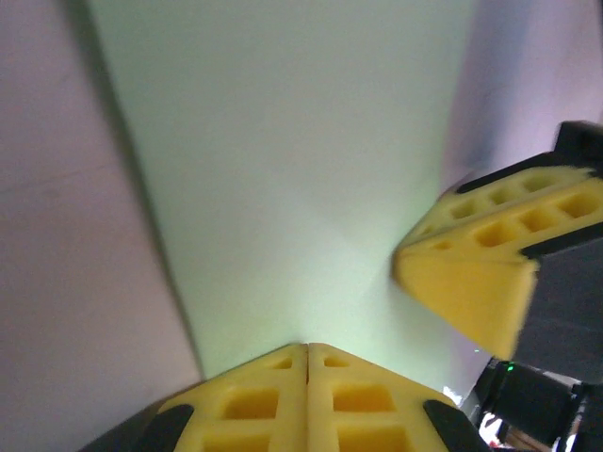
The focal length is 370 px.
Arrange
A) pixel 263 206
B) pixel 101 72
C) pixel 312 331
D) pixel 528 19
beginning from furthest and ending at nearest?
pixel 528 19 > pixel 312 331 > pixel 263 206 > pixel 101 72

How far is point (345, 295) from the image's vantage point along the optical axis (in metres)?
0.106

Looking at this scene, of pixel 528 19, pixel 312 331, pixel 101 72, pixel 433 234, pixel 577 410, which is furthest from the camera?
pixel 577 410

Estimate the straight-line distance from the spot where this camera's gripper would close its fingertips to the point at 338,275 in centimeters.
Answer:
2.4

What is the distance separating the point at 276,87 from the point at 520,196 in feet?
0.316

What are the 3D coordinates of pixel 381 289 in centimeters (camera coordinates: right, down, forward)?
(2.6, 2.1, 12.4)

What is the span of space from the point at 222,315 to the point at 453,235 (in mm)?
77

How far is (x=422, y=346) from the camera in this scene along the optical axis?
0.603ft

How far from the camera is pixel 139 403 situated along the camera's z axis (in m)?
0.064

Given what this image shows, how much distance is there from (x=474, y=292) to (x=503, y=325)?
0.039ft

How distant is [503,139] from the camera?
0.581 feet

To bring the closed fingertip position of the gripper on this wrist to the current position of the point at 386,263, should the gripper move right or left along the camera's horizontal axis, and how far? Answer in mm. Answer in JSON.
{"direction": "right", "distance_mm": 26}

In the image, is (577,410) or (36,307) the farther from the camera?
(577,410)

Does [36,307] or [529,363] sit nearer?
[36,307]

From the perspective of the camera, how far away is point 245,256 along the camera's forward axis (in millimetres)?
72

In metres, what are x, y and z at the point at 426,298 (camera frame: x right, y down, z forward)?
(0.040, 0.023, 0.119)

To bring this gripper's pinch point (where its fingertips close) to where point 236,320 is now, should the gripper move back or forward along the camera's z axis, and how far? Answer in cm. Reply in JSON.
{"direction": "back", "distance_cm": 1.8}

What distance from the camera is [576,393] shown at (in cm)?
34.6

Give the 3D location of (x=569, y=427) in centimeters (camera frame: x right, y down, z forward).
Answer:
(24.1, 18.2, 33.1)

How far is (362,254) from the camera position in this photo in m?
0.107

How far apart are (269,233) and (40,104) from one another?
1.72 inches

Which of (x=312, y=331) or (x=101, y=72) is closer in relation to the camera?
(x=101, y=72)

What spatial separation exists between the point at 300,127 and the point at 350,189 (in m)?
0.025

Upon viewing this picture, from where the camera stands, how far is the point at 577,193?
10.9 centimetres

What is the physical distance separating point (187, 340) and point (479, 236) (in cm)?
9.0

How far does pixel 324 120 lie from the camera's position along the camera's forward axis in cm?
7.7

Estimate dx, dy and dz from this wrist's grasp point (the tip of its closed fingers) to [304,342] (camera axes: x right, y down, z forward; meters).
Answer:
(-0.001, -0.004, 0.004)
